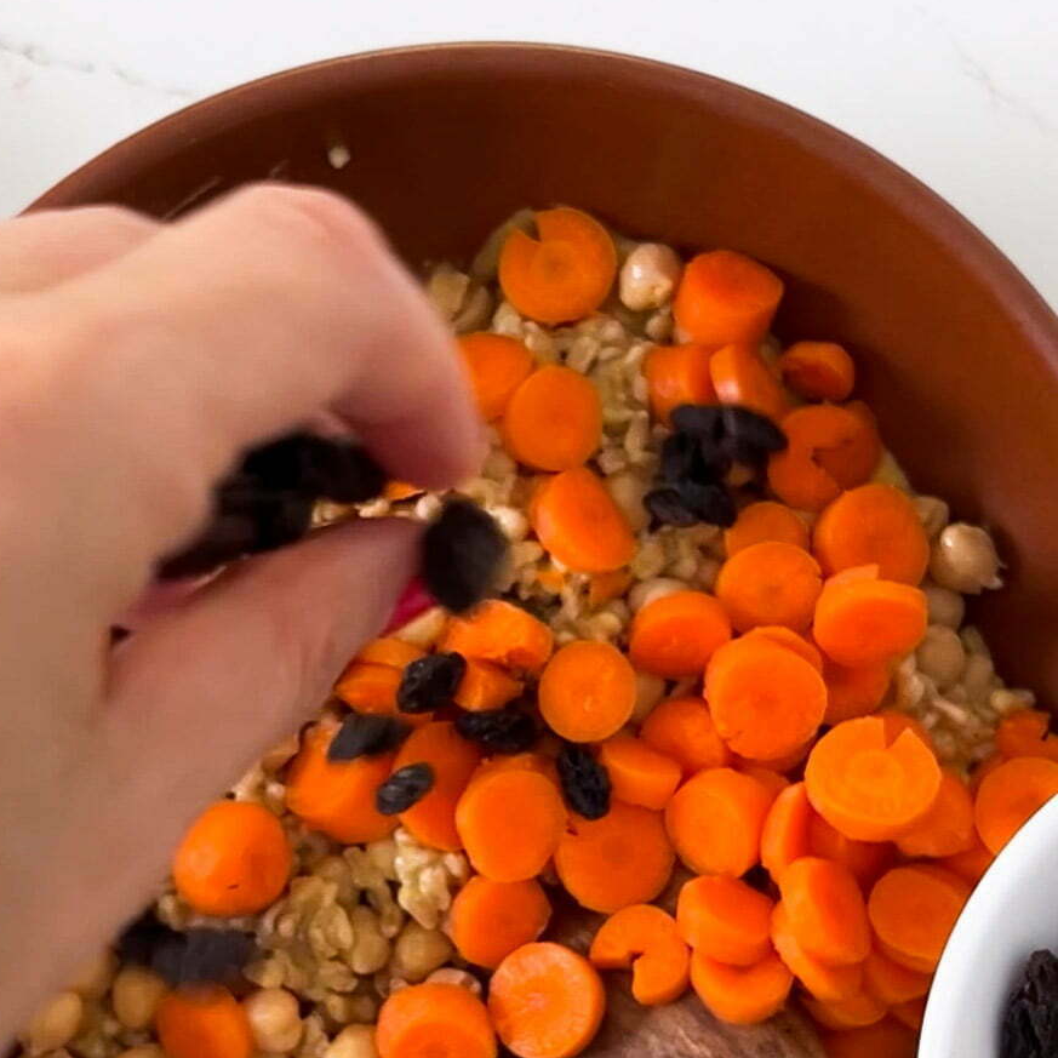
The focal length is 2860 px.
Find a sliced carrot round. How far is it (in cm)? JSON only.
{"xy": [873, 778], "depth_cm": 54.0}
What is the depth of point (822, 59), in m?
0.612
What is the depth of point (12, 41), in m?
0.619
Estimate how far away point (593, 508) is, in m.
0.570
